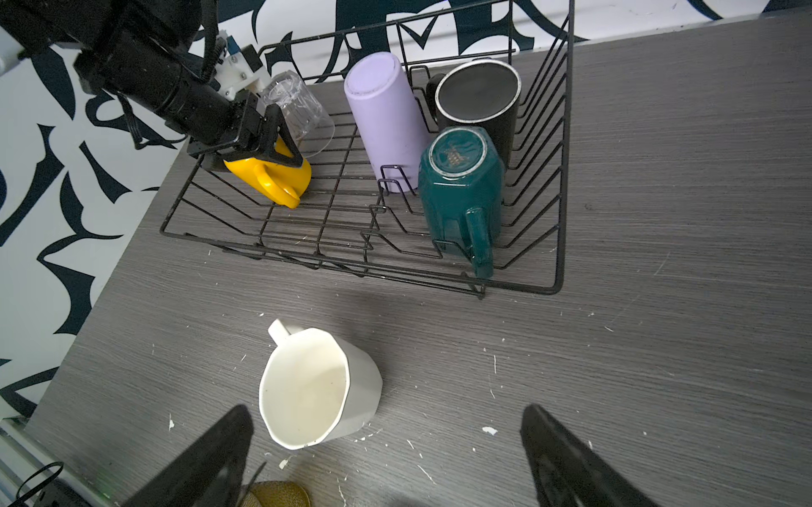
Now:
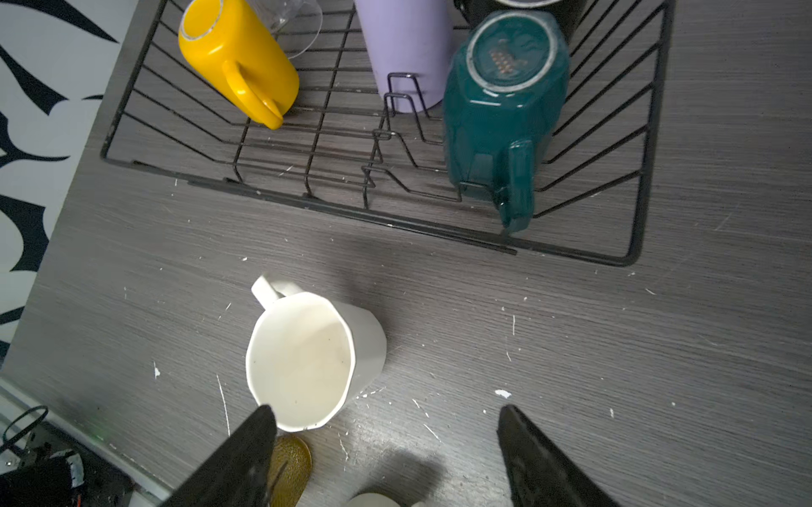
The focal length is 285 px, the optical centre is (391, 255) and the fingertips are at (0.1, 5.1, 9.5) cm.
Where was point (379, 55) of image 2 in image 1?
[374, 153]
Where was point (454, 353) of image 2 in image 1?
[443, 393]
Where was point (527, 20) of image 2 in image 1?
[467, 132]
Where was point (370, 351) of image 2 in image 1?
[364, 382]
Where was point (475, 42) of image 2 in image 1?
[434, 146]
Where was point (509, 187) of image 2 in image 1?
[472, 242]
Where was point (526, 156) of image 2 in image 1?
[479, 219]
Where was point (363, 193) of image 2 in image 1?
[363, 255]
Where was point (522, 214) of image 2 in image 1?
[484, 263]
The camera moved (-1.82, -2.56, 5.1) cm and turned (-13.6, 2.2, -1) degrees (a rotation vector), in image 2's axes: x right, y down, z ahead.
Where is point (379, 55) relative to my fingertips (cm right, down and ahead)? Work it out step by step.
Match in image 1: (374, 153)
Lens distortion: small
Without the rotation = (374, 153) rotated by (13.6, -2.2, 1) degrees = (363, 67)
Disparity in x = 363 - 379 = -16 px
Pixels from centre = 363 - 391 = -28 px
Depth = (focal length * move right - pixels from centre * move ahead) / disparity = (285 * (-1.82) - (-28) * 5.1) / (-16) = (-518.7 - (-142.8)) / (-16) = -375.9 / (-16) = 23.5 cm
Right of the camera ≈ -1.0 cm
Down from the camera ≈ -15.4 cm
Offset = (right, down, depth) - fingertips = (-1.0, -15.4, 23.5) - (0.1, 5.1, 9.5) = (-1.1, -20.5, 14.0) cm
If I closed now, would that point be between the fingertips? no
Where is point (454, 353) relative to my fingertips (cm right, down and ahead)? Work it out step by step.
Match in image 1: (443, 393)
Lens distortion: small, but non-square pixels can throw off triangulation
Depth by eye ≈ 26.8 cm
Right of the camera ≈ 5.9 cm
Down from the camera ≈ 8.6 cm
Offset = (right, down, depth) - fingertips = (5.9, 8.6, 26.8) - (0.1, 5.1, 9.5) = (5.8, 3.5, 17.3) cm
If I closed now, would that point be between the fingertips? no
